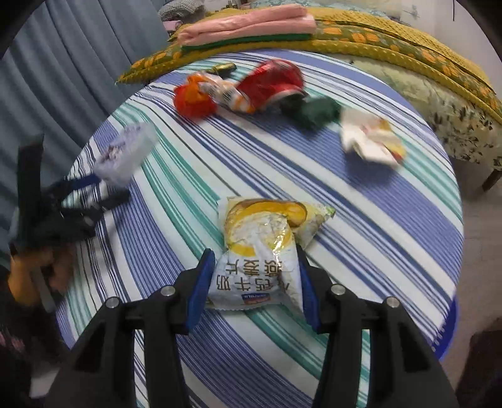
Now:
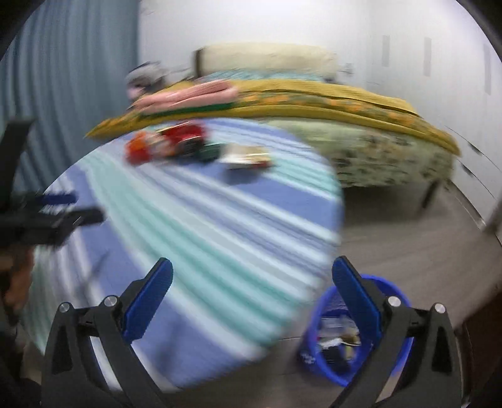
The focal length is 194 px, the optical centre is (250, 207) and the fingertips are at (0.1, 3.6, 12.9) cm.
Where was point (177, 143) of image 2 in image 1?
[265, 98]
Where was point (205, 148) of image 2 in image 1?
[305, 109]
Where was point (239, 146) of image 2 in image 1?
[353, 111]
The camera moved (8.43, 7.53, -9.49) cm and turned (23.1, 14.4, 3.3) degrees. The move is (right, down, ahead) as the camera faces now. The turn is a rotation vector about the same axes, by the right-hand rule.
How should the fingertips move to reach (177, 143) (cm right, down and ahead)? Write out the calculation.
Match in image 1: (265, 98)
Lens distortion: large, but it mostly cancels out here
Corrected for the turn = (265, 98) rotated by (-23.1, -14.4, -3.3) degrees = (213, 186)
Shift in y = 186 - 143 = 43 px
Pixels from centre = 186 - 207 = -21 px
Depth = (focal length * move down - pixels from centre * move ahead) / shift = (194 * 7.53 - (-21) * (-9.49)) / 43 = (1460.82 - 199.29) / 43 = 1261.53 / 43 = 29.3 cm
Right of the camera ≈ -12.2 cm
Down from the camera ≈ -10.6 cm
Offset = (right, down, depth) - fingertips = (-12.2, -10.6, 29.3) - (0.1, 3.6, 12.9) = (-12.3, -14.2, 16.4) cm
Between the fingers? no
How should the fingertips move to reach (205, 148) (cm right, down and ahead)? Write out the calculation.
Match in image 1: (305, 109)
Lens distortion: too large to triangulate
Depth by eye ≈ 31.9 cm
Right of the camera ≈ -8.0 cm
Down from the camera ≈ -10.1 cm
Offset = (right, down, depth) - fingertips = (-8.0, -10.1, 31.9) - (0.1, 3.6, 12.9) = (-8.1, -13.7, 19.0) cm
Between the fingers? no
